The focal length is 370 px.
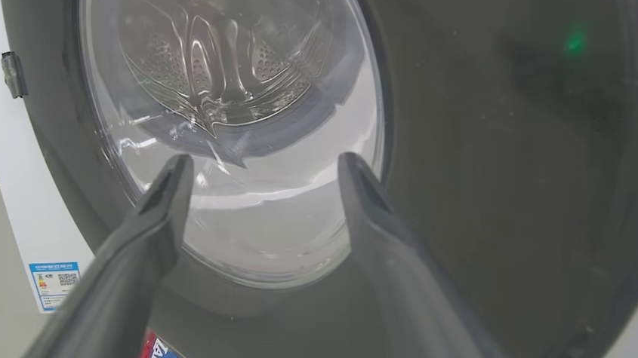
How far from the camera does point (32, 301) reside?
24.37 inches

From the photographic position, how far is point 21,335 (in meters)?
0.57

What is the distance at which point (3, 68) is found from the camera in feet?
1.11

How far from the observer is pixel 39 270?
522 millimetres

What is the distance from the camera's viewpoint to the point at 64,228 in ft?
1.61

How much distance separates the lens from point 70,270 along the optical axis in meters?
0.54

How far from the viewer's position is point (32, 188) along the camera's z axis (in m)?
0.44
